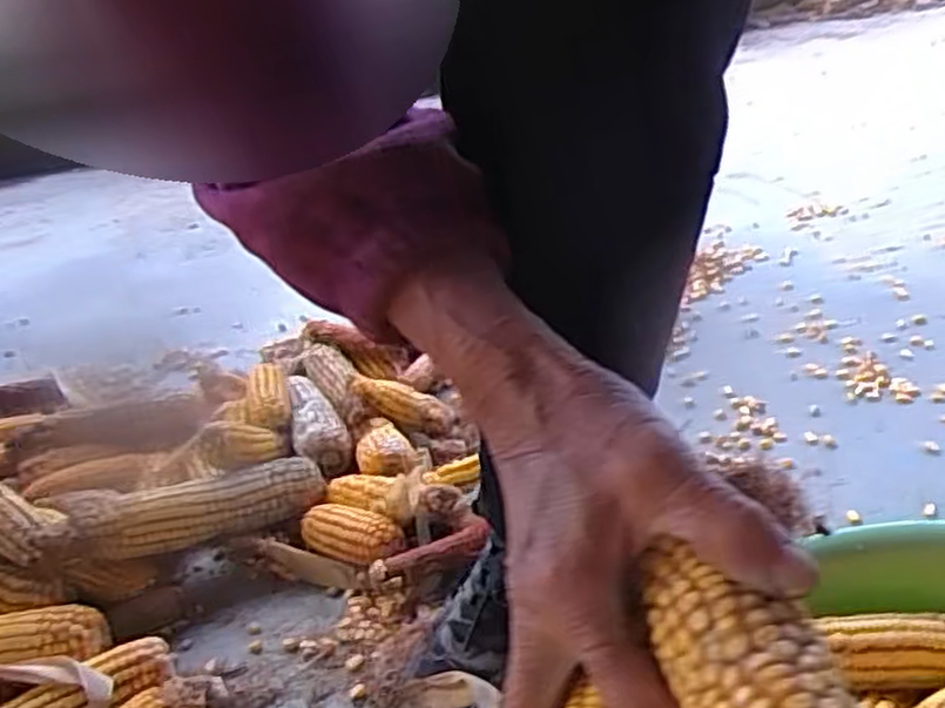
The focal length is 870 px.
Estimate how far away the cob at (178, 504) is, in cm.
68.0
